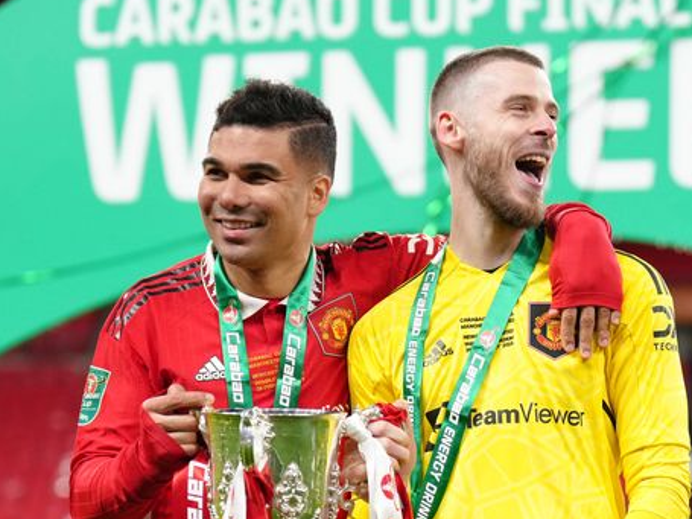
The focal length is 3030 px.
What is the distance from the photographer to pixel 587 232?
15.8 feet

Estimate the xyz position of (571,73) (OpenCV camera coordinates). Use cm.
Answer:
(79, -66, 1070)

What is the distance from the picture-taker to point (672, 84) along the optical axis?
1063 cm

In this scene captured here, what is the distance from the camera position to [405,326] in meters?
4.94

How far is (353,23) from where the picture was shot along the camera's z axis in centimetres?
1106

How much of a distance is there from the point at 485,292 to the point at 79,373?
3015 centimetres

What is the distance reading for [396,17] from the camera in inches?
435

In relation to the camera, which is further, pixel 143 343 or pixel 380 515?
pixel 143 343

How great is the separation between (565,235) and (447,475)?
1.48 ft

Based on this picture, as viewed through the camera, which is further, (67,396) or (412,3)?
(67,396)

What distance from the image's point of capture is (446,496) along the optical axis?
473 cm

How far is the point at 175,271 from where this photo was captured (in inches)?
204

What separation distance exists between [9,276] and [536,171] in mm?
6763

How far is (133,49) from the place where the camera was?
11236 millimetres

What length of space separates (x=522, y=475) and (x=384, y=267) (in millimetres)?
834

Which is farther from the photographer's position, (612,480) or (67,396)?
(67,396)

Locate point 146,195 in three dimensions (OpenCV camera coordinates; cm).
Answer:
(-73, -23, 1118)

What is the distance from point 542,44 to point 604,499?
6.23 m

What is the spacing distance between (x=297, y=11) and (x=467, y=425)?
652cm

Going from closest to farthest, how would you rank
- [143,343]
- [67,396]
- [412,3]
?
[143,343], [412,3], [67,396]

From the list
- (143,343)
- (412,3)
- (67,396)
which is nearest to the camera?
(143,343)

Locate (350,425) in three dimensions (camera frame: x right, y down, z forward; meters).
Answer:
(0.01, 0.23, 4.19)

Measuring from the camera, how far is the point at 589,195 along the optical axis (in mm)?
10638
